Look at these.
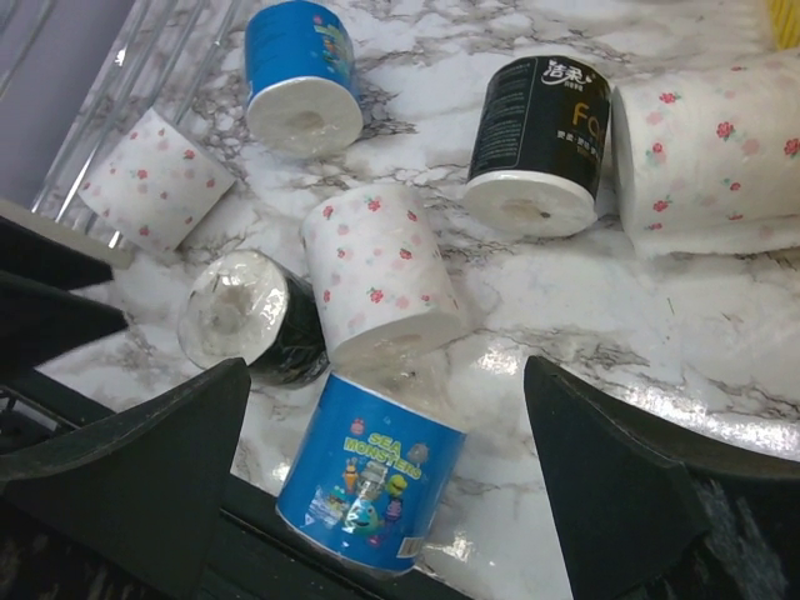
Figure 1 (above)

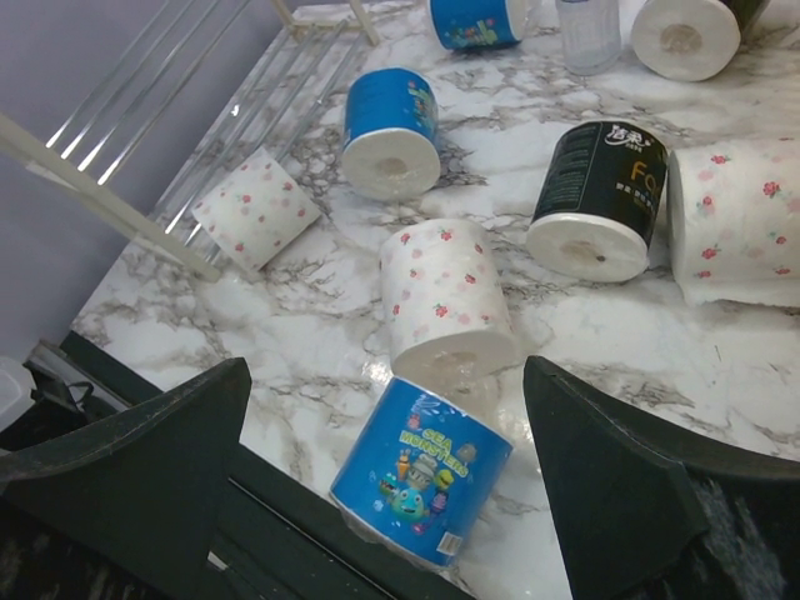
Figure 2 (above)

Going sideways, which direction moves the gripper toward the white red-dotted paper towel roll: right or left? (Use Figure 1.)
right
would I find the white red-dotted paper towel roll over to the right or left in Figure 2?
right
